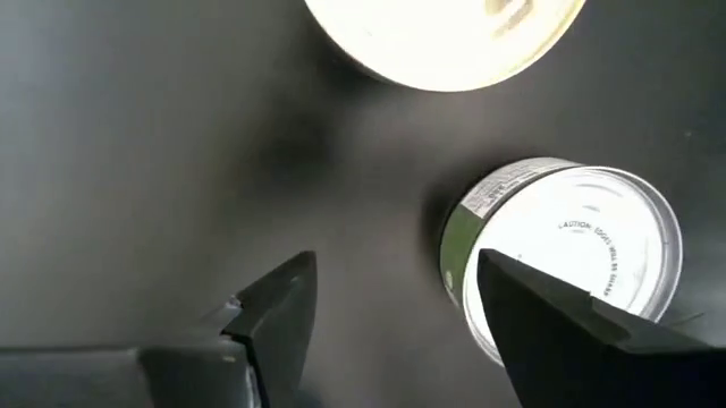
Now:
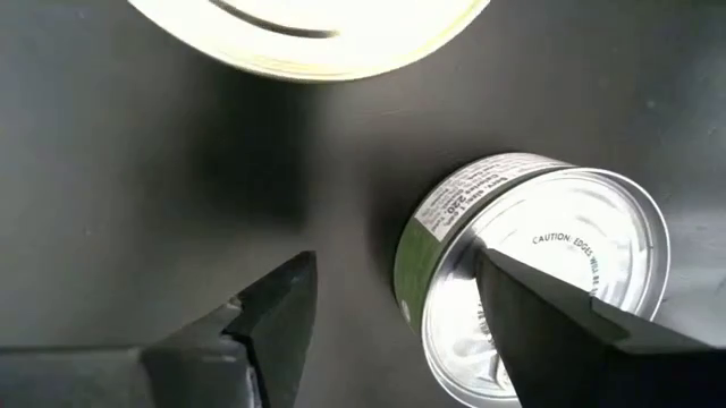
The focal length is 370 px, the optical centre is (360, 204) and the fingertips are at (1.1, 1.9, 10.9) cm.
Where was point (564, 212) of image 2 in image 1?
[585, 204]
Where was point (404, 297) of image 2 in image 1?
[447, 267]
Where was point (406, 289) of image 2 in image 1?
[449, 261]
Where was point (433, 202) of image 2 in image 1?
[477, 191]
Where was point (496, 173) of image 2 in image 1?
[530, 169]
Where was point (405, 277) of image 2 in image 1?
[449, 250]
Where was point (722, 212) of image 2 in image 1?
out of view
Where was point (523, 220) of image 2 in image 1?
[550, 207]
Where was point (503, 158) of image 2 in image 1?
[537, 159]
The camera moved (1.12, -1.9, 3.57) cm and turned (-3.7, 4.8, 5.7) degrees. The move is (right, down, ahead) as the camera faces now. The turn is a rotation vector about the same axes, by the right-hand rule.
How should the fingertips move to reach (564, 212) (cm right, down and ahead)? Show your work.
In image 1: (585, 204)
Lens distortion: small
Corrected for the turn = (585, 204) rotated by (3.7, -4.8, -5.7) degrees = (543, 161)
Disparity in y = 161 - 212 = -51 px
Pixels from centre = 161 - 204 = -43 px
Depth = (focal length × move down - pixels from centre × move ahead) / disparity = (370 × (-1.9) - (-43) × 3.57) / (-51) = (-703 - (-153.51)) / (-51) = -549.49 / (-51) = 10.8 cm
Right of the camera = (x - centre x) × depth / focal length = (564 - 360) × 10.8 / 370 = 6.0 cm
Down from the camera = (y - centre y) × depth / focal length = (212 - 204) × 10.8 / 370 = 0.2 cm
Offset = (right, down, depth) - fingertips = (6.0, 0.2, 10.8) - (1.1, 1.9, 10.9) = (4.9, -1.7, -0.1) cm
Would the fingertips close on that exact spot? maybe
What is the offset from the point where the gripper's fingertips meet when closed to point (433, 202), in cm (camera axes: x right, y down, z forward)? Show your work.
In image 1: (477, 191)
Lens distortion: small
Corrected for the turn = (477, 191) rotated by (3.7, -4.8, -5.7) degrees = (441, 158)
Disparity in y = 158 - 202 = -44 px
Pixels from centre = 158 - 204 = -46 px
Depth = (focal length × move down - pixels from centre × move ahead) / disparity = (370 × (-1.9) - (-46) × 3.57) / (-44) = (-703 - (-164.22)) / (-44) = -538.78 / (-44) = 12.2 cm
Right of the camera = (x - centre x) × depth / focal length = (433 - 360) × 12.2 / 370 = 2.4 cm
Down from the camera = (y - centre y) × depth / focal length = (202 - 204) × 12.2 / 370 = -0.1 cm
Offset = (right, down, depth) - fingertips = (2.4, -0.1, 12.2) - (1.1, 1.9, 10.9) = (1.3, -2.0, 1.3) cm
Would the fingertips close on that exact spot? no
